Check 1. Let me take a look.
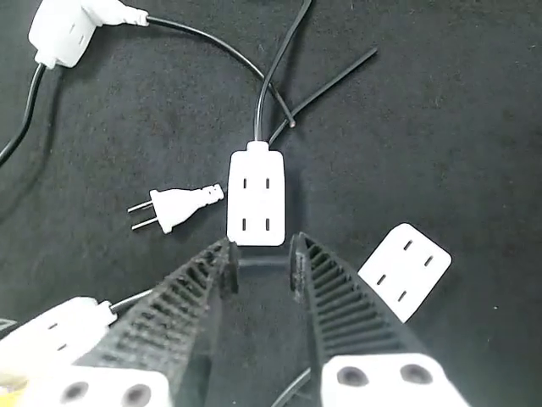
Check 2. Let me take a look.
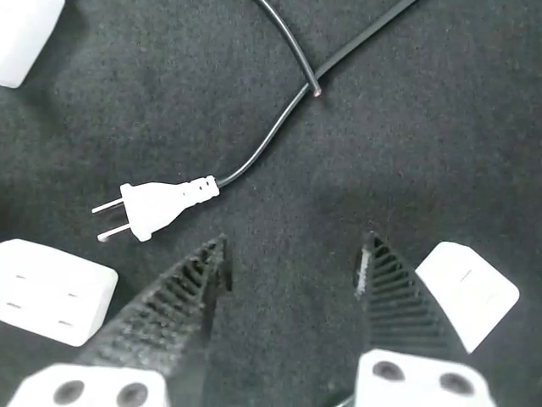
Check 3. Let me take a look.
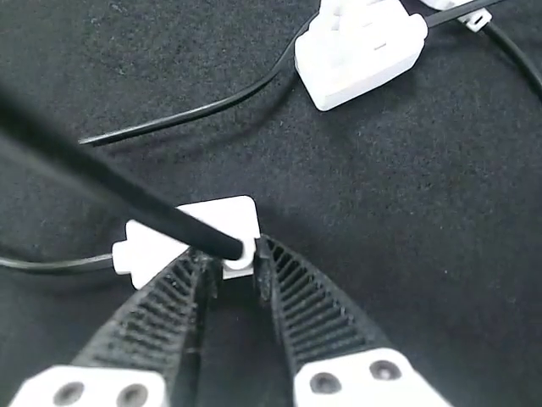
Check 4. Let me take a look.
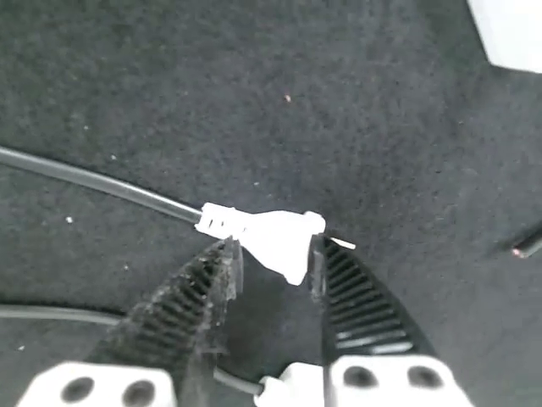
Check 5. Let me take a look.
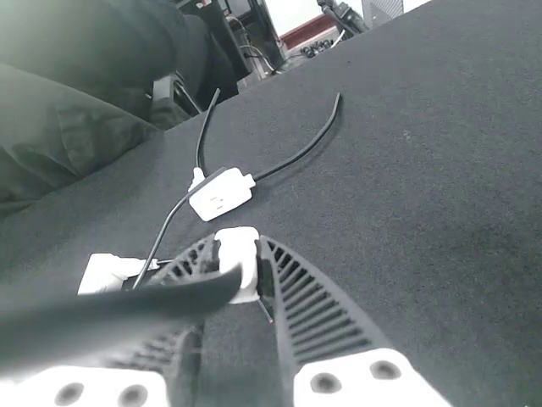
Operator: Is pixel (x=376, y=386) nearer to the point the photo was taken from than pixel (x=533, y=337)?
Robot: Yes.
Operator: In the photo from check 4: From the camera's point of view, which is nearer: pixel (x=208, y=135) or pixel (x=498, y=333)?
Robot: Pixel (x=208, y=135) is nearer the lens.
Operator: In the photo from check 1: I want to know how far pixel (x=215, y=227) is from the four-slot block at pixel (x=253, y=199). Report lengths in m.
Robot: Somewhere around 0.041 meters.
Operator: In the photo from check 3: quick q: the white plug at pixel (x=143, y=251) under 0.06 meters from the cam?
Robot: No.
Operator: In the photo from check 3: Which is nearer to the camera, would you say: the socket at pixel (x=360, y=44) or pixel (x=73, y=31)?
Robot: Pretty sure it's the socket at pixel (x=360, y=44).
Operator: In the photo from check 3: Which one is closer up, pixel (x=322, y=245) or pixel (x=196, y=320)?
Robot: pixel (x=196, y=320)
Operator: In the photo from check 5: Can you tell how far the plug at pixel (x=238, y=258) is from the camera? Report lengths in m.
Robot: Around 0.124 meters.
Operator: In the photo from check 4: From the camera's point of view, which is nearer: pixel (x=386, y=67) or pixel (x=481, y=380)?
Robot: pixel (x=386, y=67)
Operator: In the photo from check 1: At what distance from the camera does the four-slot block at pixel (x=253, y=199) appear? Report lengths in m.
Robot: The depth is 0.181 meters.
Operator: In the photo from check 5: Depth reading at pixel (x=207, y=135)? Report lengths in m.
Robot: It's 0.413 meters away.
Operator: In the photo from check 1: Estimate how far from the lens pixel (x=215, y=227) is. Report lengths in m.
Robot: Pixel (x=215, y=227) sits about 0.212 meters away.
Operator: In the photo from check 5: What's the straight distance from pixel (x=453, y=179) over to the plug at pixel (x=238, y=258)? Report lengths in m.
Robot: Somewhere around 0.201 meters.
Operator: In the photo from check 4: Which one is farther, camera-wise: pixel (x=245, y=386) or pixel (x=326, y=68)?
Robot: Pixel (x=245, y=386) sits farther back.
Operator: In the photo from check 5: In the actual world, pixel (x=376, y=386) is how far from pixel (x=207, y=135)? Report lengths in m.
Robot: Looks like 0.364 meters.
